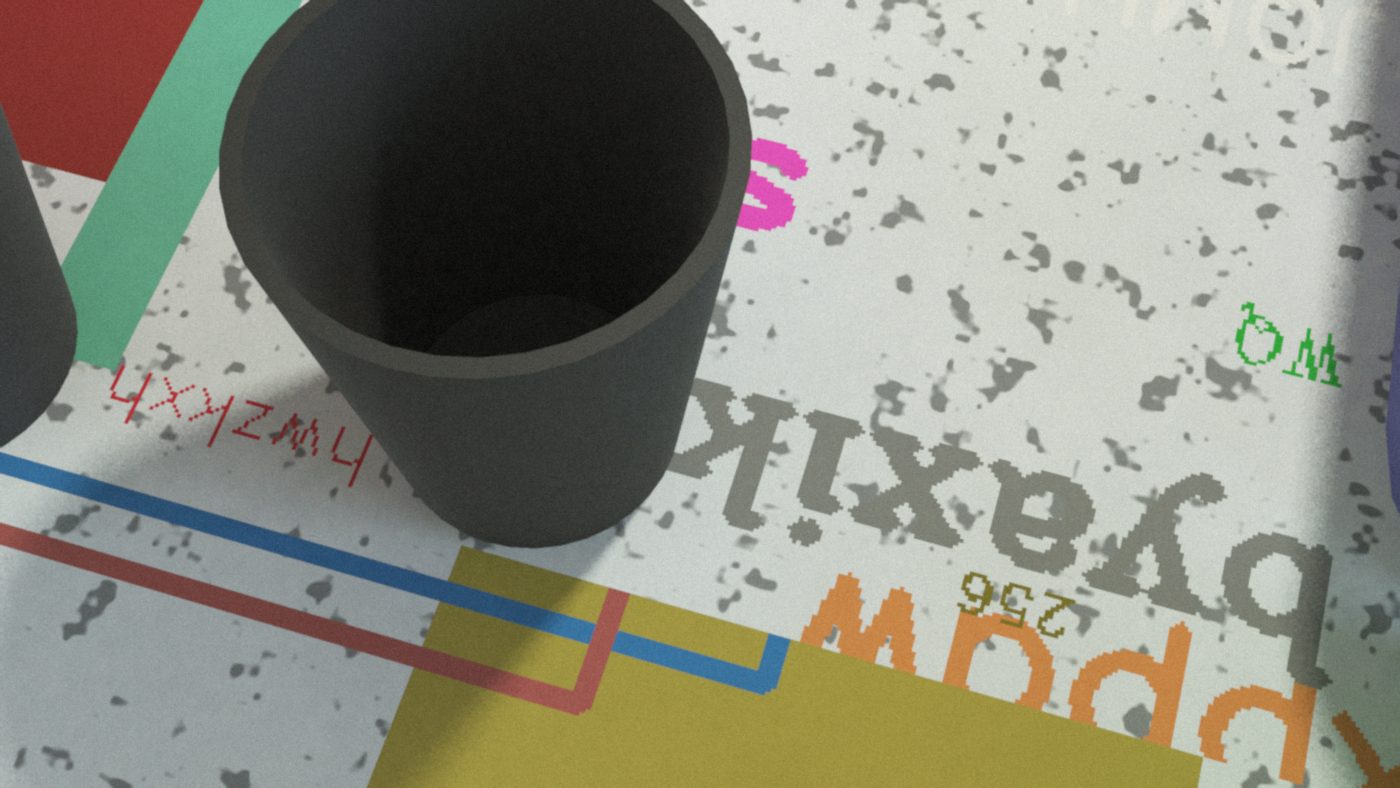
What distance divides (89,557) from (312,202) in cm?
8.0

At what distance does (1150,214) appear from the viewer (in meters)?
0.331

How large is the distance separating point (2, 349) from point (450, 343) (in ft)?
0.238

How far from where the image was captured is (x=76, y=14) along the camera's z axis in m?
0.353

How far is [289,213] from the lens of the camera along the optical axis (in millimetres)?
257

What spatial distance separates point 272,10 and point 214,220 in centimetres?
4.9

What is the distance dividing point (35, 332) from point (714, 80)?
126 millimetres

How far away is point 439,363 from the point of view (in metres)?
0.226

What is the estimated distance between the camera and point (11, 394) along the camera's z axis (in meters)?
0.301

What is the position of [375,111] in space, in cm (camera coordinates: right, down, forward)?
(-4.8, -4.2, 27.0)

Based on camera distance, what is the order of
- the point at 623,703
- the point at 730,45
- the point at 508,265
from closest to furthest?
the point at 623,703
the point at 508,265
the point at 730,45

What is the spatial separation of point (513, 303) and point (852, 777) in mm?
101

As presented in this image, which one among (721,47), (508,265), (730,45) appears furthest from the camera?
(730,45)

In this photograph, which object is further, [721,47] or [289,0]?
[289,0]

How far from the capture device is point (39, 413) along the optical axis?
313 millimetres

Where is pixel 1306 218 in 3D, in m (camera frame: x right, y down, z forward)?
(0.110, -0.032, 0.331)

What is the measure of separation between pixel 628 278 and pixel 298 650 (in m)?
0.081

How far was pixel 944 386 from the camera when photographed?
315mm

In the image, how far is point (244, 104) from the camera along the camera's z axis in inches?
9.60

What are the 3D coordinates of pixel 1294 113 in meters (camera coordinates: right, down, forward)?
(0.112, -0.053, 0.341)

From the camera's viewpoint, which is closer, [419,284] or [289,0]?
[419,284]

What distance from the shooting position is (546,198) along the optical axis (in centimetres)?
29.8

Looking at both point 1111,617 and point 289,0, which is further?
point 289,0
